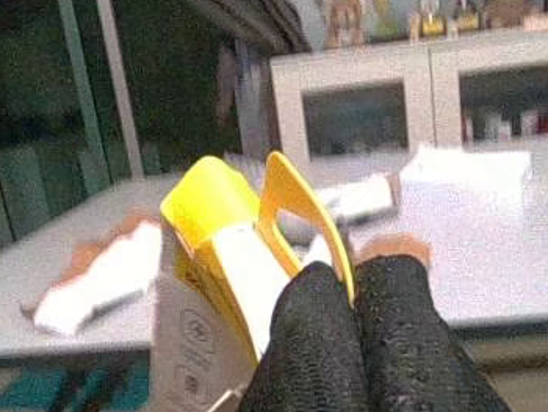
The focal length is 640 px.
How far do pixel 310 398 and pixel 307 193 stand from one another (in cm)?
5.0

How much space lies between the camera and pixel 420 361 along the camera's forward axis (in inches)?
2.63

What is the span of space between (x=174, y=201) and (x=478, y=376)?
0.092 metres

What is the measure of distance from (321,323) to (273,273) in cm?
4.5

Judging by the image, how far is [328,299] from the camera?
0.080m

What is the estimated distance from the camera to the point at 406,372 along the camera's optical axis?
65 mm

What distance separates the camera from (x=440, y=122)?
1.440 metres

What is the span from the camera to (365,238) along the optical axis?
639mm

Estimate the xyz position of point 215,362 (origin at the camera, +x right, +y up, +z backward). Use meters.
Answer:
(-0.013, -0.034, -0.137)

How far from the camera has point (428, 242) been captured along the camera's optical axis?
0.609 meters

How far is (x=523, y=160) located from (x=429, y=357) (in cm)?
78.6

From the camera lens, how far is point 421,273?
9.3 cm

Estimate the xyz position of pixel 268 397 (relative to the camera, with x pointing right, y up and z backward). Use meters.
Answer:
(-0.001, -0.020, -0.066)

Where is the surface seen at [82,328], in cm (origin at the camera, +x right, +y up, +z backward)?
(-15.4, -9.8, -51.1)

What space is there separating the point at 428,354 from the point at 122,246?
1.899ft

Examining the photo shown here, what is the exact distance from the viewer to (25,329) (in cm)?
53.0

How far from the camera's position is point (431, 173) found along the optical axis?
2.777ft
